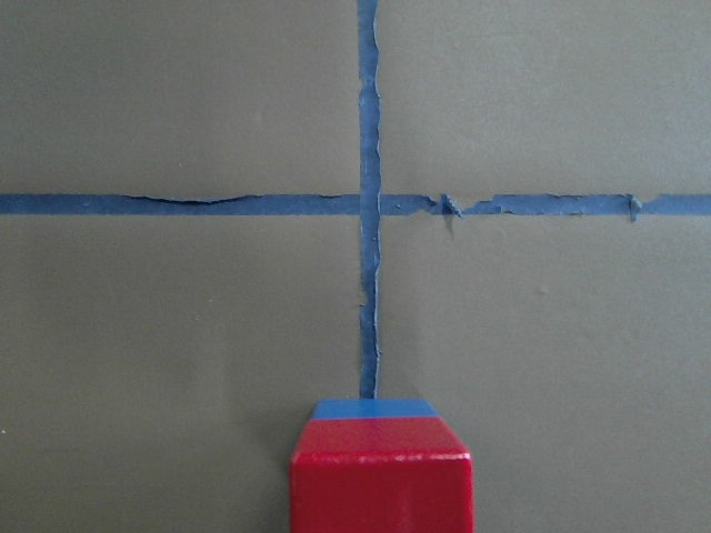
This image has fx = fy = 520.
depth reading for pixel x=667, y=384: 0.237 meters
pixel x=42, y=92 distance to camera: 0.248 meters
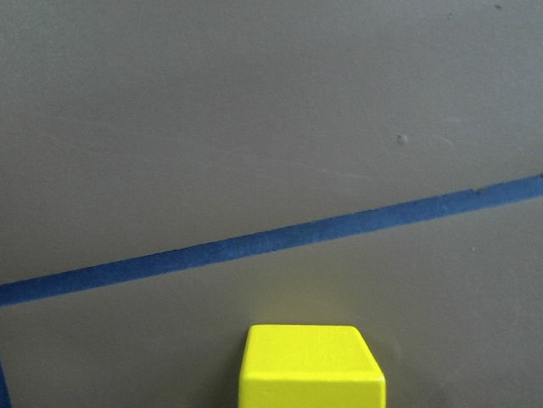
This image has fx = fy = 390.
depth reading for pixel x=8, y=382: 0.181 meters
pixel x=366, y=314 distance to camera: 0.178 meters
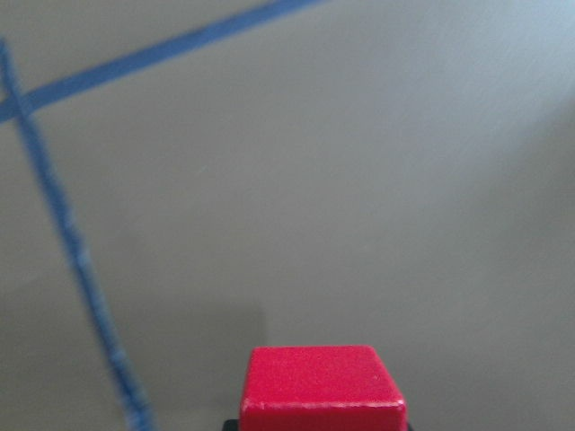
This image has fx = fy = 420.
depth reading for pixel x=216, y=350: 0.197 meters
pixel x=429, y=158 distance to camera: 0.221 meters
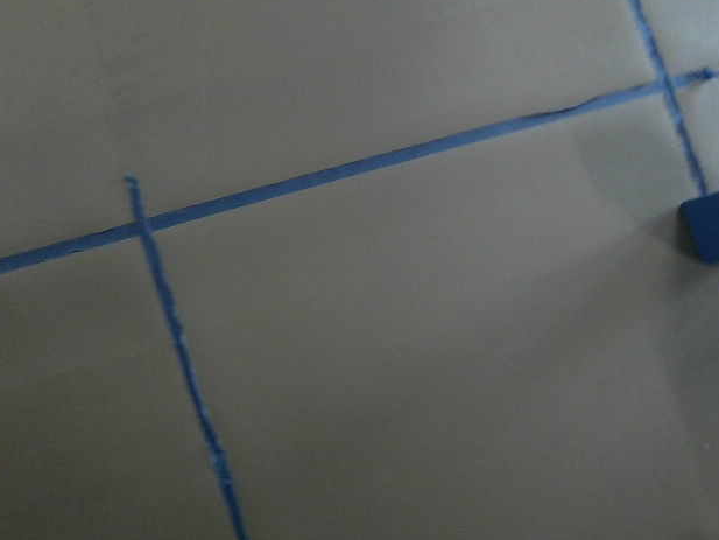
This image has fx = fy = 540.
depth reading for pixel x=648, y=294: 0.427 meters
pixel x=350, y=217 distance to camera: 0.399 meters
